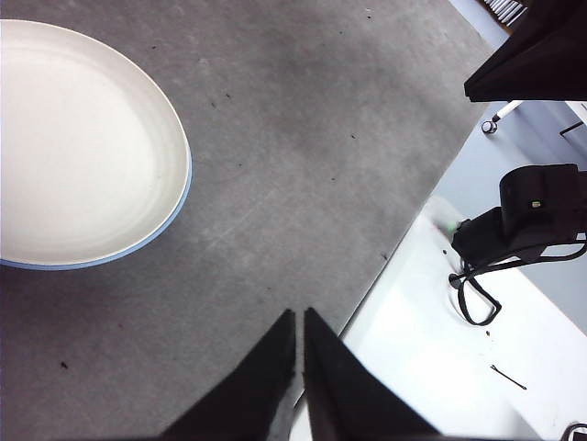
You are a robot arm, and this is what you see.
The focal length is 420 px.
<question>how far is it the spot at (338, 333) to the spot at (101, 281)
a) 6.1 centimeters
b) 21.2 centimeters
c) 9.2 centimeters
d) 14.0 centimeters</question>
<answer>b</answer>
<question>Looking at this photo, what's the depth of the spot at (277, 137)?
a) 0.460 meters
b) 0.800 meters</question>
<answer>a</answer>
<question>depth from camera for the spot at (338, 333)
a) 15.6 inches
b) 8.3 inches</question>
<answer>a</answer>
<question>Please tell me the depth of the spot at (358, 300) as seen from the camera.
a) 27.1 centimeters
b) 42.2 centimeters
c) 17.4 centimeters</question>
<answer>b</answer>
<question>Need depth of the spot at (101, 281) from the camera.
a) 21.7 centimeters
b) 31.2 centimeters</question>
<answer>b</answer>
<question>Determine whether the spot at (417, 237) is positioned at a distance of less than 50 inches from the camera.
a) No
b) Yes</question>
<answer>b</answer>
